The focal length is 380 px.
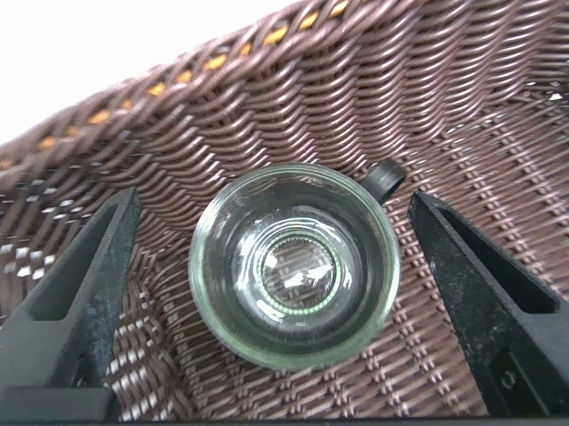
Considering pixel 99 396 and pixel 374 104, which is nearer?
pixel 99 396

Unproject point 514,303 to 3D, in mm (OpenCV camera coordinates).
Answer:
(48, 19, 84)

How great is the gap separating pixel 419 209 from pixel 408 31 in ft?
0.195

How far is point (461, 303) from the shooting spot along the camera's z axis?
102 mm

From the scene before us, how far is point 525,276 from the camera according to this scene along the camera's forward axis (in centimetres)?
9.2

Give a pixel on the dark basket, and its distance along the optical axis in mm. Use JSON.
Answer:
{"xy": [461, 95], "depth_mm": 184}

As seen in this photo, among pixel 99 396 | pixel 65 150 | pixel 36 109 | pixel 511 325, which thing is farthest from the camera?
pixel 36 109

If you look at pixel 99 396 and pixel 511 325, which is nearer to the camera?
pixel 99 396

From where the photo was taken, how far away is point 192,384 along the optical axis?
0.603ft

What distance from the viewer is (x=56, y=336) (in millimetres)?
67

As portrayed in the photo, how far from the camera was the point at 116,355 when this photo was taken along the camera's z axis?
15.9 cm

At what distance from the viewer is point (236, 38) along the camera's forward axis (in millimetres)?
115

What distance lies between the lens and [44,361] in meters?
0.063

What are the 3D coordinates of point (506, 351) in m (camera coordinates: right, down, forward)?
(0.047, 0.029, 0.085)

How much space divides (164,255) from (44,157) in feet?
0.310

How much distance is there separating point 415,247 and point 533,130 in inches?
3.26

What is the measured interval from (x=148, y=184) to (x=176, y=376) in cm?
9.9

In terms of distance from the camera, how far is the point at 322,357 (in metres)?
0.136
